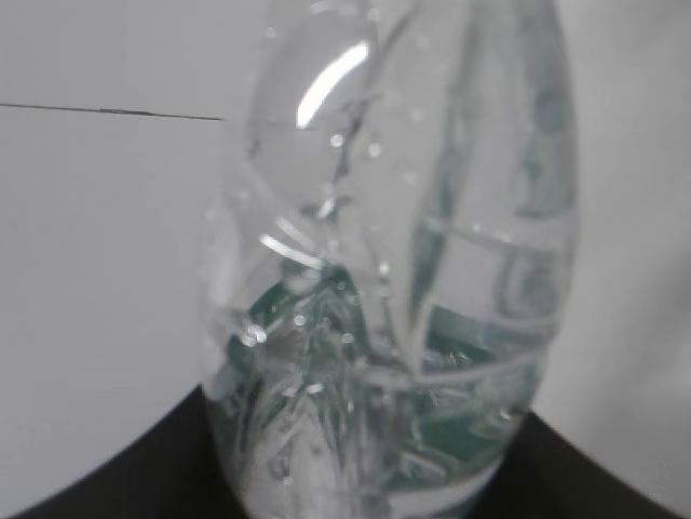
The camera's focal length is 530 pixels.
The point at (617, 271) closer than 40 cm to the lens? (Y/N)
Y
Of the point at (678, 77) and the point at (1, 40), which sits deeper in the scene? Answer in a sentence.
Between the point at (678, 77) and the point at (1, 40), the greater distance from the camera belongs to the point at (1, 40).
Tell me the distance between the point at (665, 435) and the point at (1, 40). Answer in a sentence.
distance from the point at (665, 435) to the point at (1, 40) is roughly 44.4 cm
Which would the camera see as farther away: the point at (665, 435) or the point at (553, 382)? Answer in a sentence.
In this photo, of the point at (665, 435) and the point at (553, 382), the more distant one is the point at (553, 382).
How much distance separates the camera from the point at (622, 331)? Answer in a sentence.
From where the picture was taken, the point at (622, 331) is about 23.1 cm away.
